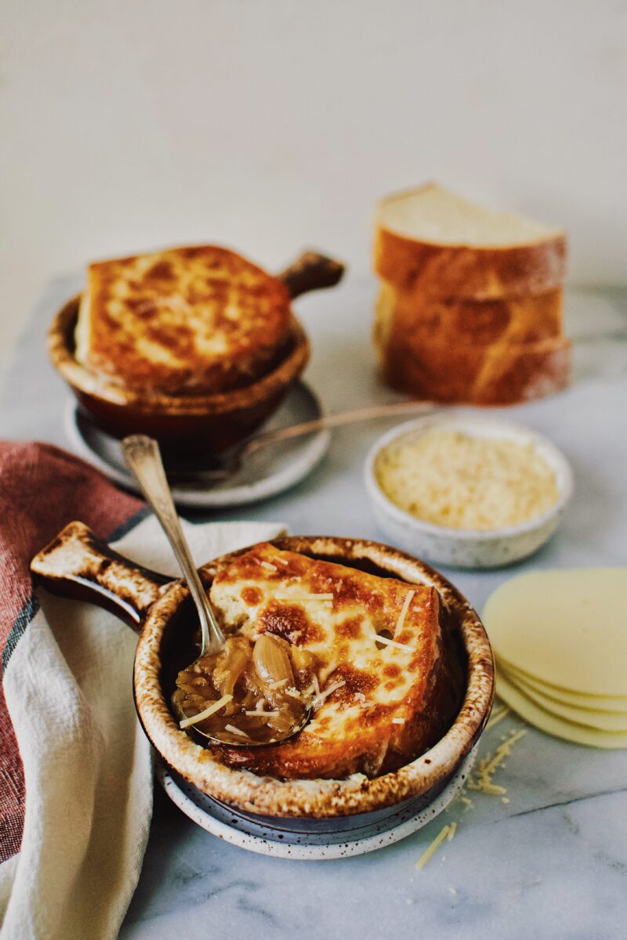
- Judging by the image, how wide do you think the toasted bread slice at [346, 656] is? Report lengths in inches. Format: JSON
- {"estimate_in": 3.8}
- how big is the crusty bread loaf slice at [182, 320] lengthwise
Report lengths in inches. Format: JSON
- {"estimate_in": 4.2}
- what length is the brown ceramic crock at [178, 649]
Report lengths in inches. Format: JSON
- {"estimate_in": 6.8}
- What's the distance from my viewpoint to the toasted bread slice at [346, 656]? Report lengths in inches. Format: JSON
- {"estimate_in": 18.1}
